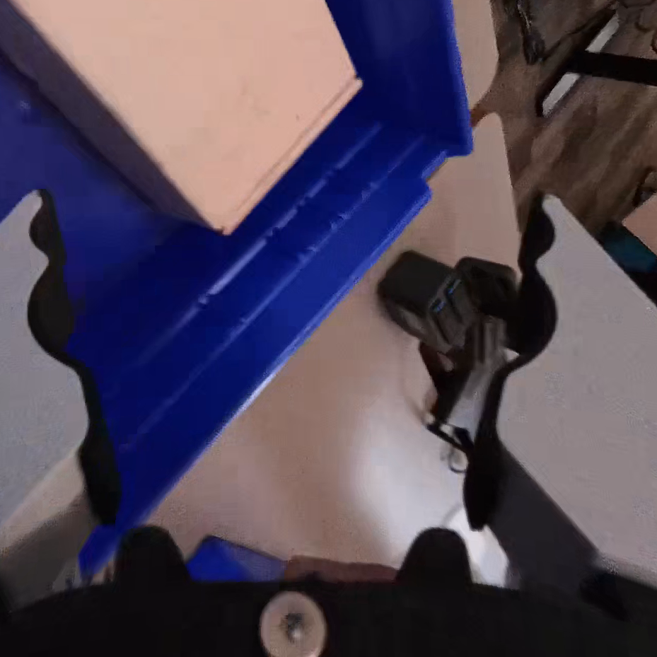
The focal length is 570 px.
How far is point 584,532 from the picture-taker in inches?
2.65

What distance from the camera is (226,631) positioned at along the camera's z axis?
0.05 meters

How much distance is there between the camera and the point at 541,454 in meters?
0.07

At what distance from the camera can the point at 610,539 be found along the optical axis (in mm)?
67

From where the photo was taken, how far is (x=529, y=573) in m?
0.08

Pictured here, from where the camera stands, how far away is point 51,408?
0.245 ft

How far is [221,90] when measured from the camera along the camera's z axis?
0.691 feet
